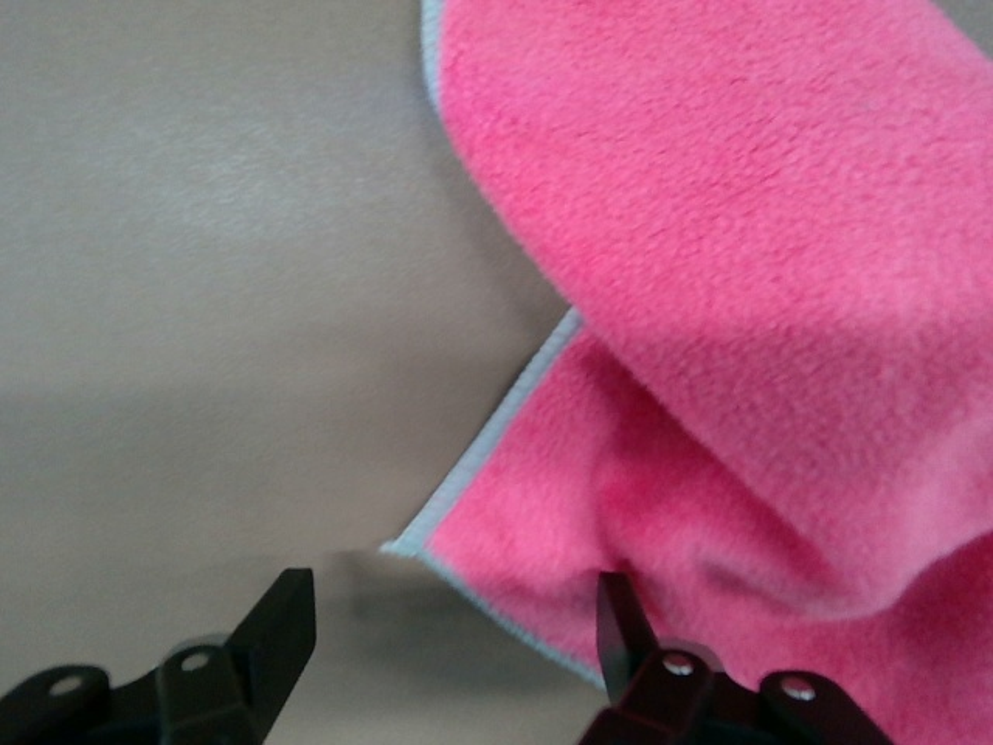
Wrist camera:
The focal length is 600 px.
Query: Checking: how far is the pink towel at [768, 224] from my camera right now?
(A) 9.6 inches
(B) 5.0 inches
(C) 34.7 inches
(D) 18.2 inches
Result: (B)
